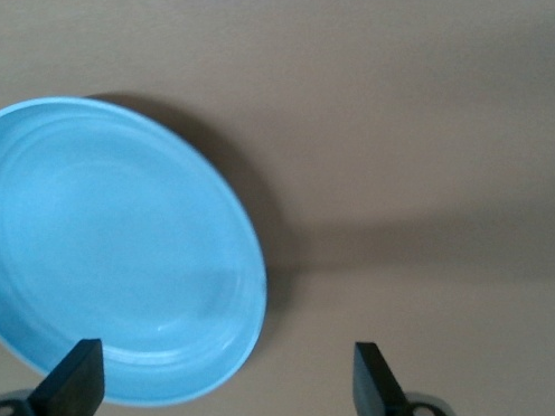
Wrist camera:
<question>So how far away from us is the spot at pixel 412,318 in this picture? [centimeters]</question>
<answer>around 25.6 centimetres</answer>
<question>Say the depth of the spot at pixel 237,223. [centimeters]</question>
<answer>around 23.2 centimetres</answer>
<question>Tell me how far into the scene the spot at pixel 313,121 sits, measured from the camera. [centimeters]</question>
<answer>around 21.9 centimetres</answer>
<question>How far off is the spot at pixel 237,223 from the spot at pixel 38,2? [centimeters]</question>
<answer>around 15.5 centimetres</answer>
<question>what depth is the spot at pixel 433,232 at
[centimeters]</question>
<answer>around 23.3 centimetres</answer>
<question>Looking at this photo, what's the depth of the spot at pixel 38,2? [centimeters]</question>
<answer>around 21.6 centimetres</answer>
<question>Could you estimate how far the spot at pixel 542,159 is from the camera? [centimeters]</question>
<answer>around 21.0 centimetres</answer>
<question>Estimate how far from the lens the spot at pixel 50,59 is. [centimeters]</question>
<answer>around 22.7 centimetres</answer>
